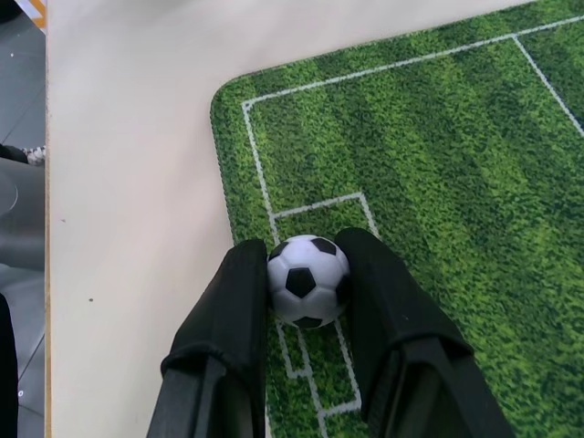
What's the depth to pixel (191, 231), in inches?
It's about 4.7 inches away.
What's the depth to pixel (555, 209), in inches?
It's about 4.3 inches away.
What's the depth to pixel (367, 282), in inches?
It's about 2.9 inches away.
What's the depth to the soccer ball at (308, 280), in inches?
It's about 3.2 inches away.
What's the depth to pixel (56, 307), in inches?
It's about 4.3 inches away.
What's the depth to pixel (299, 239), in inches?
It's about 3.4 inches away.
